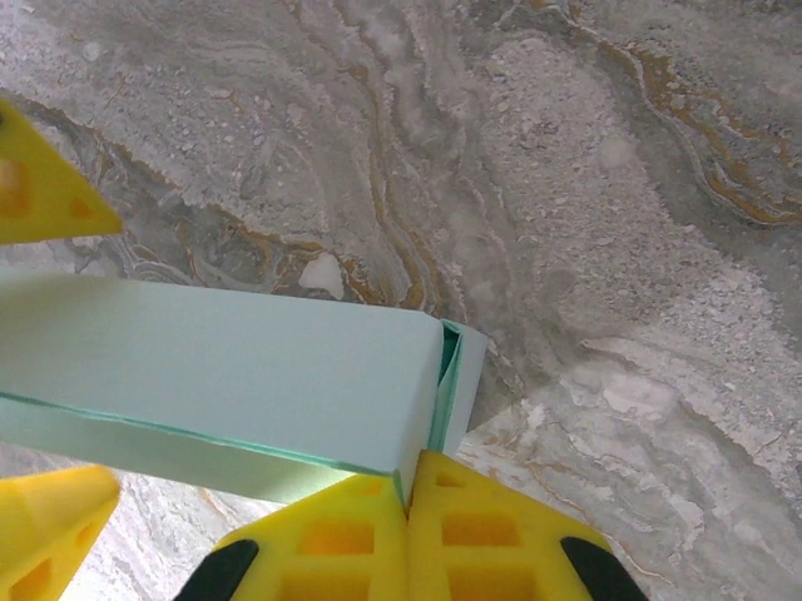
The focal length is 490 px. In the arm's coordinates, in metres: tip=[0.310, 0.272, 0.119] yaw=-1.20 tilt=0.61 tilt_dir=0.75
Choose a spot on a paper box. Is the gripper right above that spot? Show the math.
Paper box: at (268, 397)
Going straight down, the gripper lands at: (474, 419)
Gap right in the picture ≈ -0.015 m
Gap up in the picture ≈ 0.019 m
Picture right, in the arm's axes = (cos(yaw), sin(yaw)) = (cos(-1.20), sin(-1.20)) = (0.362, -0.932)
Picture up, in the arm's axes = (-sin(yaw), cos(yaw)) = (0.932, 0.362)
Move = gap right · picture right + gap up · picture up = -0.015 · (0.362, -0.932) + 0.019 · (0.932, 0.362) = (0.012, 0.021) m
Goal = tip + move = (0.310, 0.272) + (0.012, 0.021) = (0.322, 0.293) m
Length of the move = √(0.012² + 0.021²) = 0.024 m
Lined up (within 0.02 m)? 0.024 ≥ 0.02, so no
